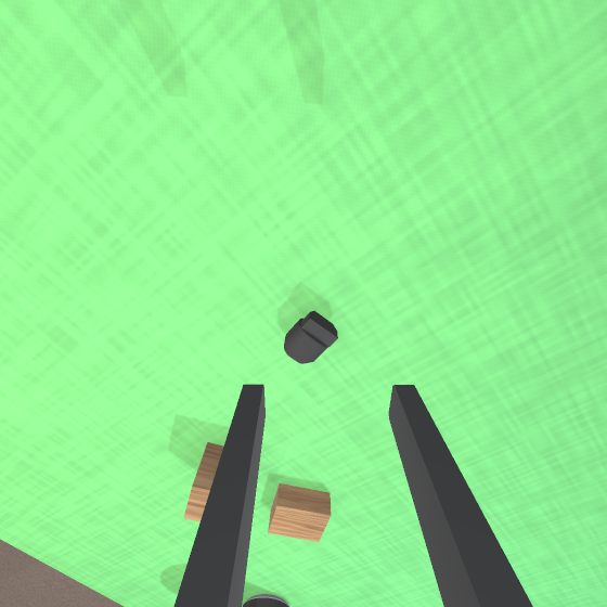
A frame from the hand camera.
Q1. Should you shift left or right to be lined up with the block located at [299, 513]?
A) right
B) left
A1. B

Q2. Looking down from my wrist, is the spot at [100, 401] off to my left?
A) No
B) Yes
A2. B

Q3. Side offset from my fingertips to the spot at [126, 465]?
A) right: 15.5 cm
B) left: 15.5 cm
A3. B

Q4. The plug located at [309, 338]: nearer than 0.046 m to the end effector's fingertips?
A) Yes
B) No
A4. B

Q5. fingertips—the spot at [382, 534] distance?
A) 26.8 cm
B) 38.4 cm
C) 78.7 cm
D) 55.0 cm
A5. A

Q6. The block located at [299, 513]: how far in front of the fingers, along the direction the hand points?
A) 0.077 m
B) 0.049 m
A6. A

